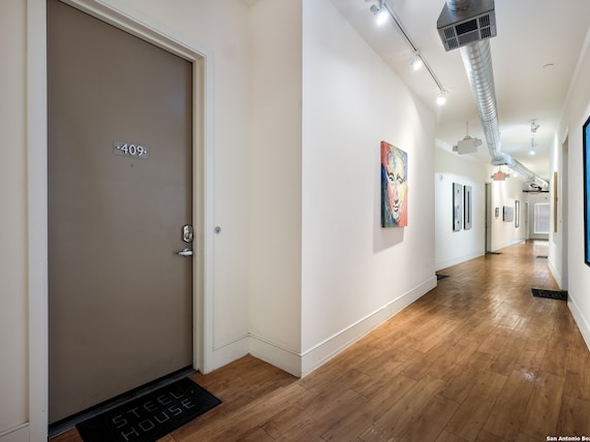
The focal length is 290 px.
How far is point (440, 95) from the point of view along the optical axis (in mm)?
4212

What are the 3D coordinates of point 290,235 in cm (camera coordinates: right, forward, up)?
(-3, 237, -12)

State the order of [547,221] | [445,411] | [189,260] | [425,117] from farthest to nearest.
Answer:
[547,221] > [425,117] > [189,260] > [445,411]

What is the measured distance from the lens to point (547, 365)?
2394 millimetres

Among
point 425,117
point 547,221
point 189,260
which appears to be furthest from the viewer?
point 547,221

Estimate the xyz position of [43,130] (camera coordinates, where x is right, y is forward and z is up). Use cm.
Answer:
(-136, 163, 49)

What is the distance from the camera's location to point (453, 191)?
739 centimetres

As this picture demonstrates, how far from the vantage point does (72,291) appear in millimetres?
1825

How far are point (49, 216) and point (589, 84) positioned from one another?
15.3 feet

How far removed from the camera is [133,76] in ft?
6.79

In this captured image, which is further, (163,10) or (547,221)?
(547,221)

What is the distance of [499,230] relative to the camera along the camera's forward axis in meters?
10.9

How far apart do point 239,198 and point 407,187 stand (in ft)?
8.10

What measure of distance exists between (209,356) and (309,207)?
1.45 m

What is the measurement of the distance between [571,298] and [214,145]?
4882 mm

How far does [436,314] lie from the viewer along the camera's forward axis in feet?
12.1

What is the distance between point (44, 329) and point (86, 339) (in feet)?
0.95

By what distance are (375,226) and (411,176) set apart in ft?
4.45

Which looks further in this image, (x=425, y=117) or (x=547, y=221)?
(x=547, y=221)

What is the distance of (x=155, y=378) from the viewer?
86.8 inches

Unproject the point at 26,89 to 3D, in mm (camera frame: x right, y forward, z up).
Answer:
(-1396, 1569, 686)

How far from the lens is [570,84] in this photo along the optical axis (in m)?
3.94

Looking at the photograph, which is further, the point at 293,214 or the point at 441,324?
the point at 441,324
